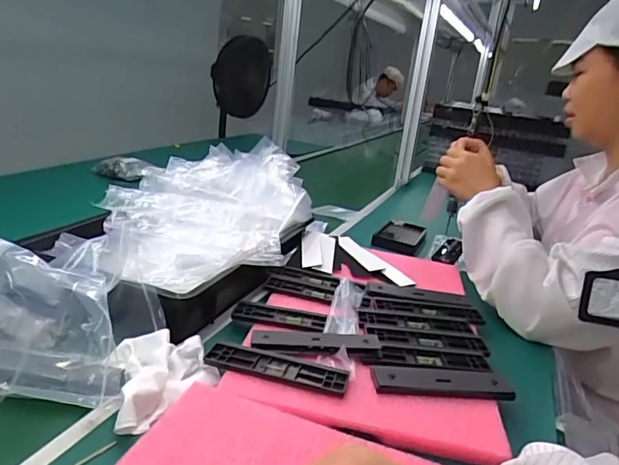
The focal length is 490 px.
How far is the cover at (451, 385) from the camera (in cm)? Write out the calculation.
Endpoints: (372, 378), (511, 386)
True span ≈ 15.8 cm
Apparent span = sqrt((511 - 372)^2 + (386 - 378)^2) = 139 px
Distance = focal length * true span / apparent span = 490 * 15.8 / 139 = 55.7 cm
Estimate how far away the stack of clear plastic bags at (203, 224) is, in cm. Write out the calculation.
Endpoints: (103, 229), (299, 167)
True span ≈ 32.4 cm
Apparent span = sqrt((299 - 103)^2 + (229 - 167)^2) = 206 px
Distance = focal length * true span / apparent span = 490 * 32.4 / 206 = 77.1 cm
